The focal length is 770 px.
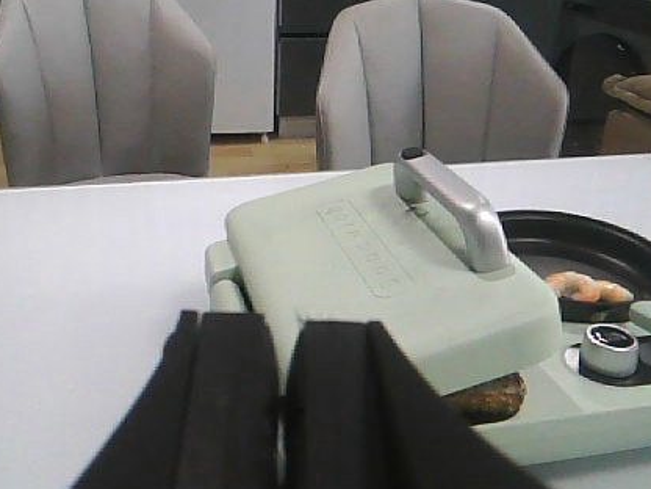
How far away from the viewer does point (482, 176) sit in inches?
39.42

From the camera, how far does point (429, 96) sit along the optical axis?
1.489 metres

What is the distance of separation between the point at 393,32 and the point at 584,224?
869 mm

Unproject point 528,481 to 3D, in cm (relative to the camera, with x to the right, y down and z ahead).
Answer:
(1.9, 2.3, 7.7)

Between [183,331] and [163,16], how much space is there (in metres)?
1.688

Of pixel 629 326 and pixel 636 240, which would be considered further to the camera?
pixel 636 240

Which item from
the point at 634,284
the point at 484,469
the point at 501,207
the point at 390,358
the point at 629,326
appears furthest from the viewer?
the point at 501,207

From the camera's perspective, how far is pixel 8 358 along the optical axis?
0.587 m

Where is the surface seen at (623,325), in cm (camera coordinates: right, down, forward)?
(20.8, 5.5, 55.6)

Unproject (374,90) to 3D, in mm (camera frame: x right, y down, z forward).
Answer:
(94, -292, 1442)

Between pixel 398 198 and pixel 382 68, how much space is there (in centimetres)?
92.0

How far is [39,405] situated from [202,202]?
14.90 inches

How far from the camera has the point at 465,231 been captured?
1.535 ft

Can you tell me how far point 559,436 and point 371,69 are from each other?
3.485 feet

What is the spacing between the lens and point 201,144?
68.49 inches

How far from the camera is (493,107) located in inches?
57.84

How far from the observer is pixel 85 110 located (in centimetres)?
168.8

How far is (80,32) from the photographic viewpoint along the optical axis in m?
1.654

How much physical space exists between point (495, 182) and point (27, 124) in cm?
103.0

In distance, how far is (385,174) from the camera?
2.023 ft

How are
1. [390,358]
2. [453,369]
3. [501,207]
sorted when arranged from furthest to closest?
1. [501,207]
2. [453,369]
3. [390,358]

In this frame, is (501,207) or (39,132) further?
(39,132)

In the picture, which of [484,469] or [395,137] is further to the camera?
[395,137]
